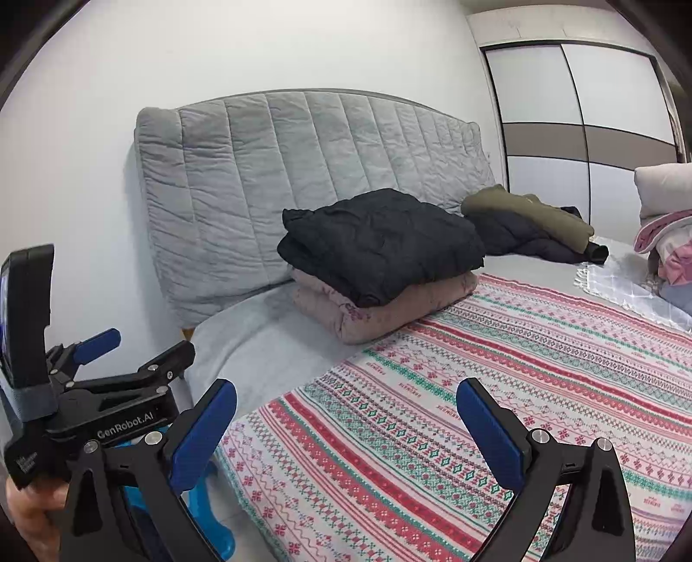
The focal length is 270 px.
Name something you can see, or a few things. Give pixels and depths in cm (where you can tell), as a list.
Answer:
- wardrobe (583, 129)
- blanket (497, 368): 37.0 cm
- olive coat (527, 212): 73.3 cm

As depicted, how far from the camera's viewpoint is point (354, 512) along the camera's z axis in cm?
21.6

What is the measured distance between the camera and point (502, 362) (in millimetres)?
378

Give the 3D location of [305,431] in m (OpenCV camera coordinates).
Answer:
(-0.053, 0.173, 0.325)

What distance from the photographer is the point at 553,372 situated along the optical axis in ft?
1.055

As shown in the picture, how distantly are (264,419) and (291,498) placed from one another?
13.6cm

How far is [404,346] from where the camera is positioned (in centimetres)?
46.1

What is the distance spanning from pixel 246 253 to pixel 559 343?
0.706 meters

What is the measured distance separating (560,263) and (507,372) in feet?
1.821

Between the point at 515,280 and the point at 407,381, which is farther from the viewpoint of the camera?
the point at 515,280

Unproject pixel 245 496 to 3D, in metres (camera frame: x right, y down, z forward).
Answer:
(-0.120, 0.233, 0.240)

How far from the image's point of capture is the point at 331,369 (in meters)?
0.438

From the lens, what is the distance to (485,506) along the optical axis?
0.184 m

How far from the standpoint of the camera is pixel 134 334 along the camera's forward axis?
0.597m

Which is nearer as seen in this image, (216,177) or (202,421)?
(202,421)

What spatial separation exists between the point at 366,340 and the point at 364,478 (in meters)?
0.259

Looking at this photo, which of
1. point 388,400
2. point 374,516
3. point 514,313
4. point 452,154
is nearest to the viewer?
point 374,516

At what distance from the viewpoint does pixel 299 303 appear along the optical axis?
61.0 centimetres
